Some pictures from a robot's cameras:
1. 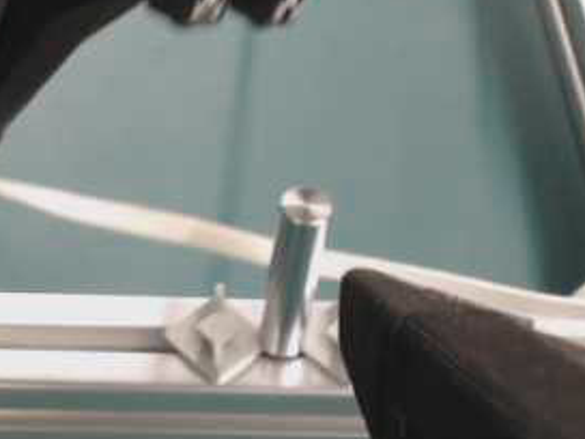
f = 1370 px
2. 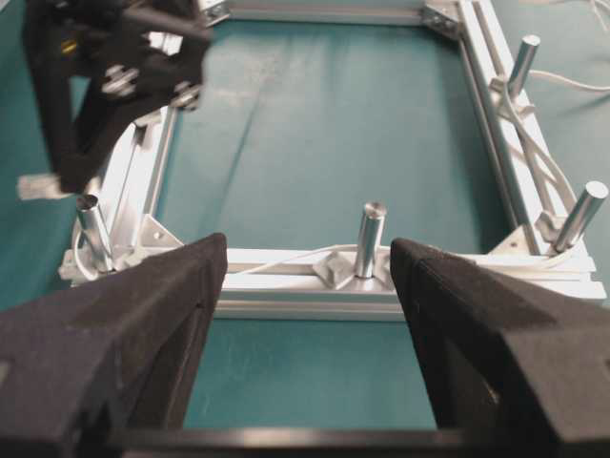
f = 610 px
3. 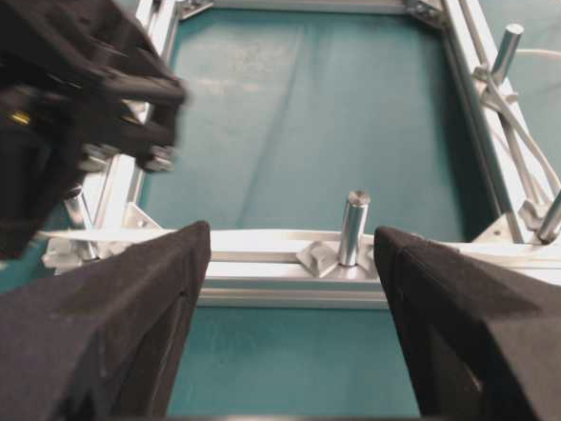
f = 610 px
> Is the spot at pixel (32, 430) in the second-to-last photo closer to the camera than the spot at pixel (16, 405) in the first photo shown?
yes
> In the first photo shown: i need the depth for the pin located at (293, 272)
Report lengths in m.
about 0.328 m
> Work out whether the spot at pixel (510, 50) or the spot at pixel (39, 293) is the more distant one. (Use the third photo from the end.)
the spot at pixel (510, 50)
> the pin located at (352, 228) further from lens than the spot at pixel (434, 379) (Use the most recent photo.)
yes
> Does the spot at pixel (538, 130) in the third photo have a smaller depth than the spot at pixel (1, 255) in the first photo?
no
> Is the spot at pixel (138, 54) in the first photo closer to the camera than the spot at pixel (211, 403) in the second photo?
no
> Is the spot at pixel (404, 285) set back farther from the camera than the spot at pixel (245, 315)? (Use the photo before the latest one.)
no
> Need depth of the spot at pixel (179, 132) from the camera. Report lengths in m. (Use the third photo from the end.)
about 0.444 m
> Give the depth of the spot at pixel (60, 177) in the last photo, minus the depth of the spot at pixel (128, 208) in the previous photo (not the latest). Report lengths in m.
-0.150 m
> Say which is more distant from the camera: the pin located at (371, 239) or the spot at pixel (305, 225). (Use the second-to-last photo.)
the spot at pixel (305, 225)
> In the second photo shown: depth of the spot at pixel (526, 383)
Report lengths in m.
about 0.087 m
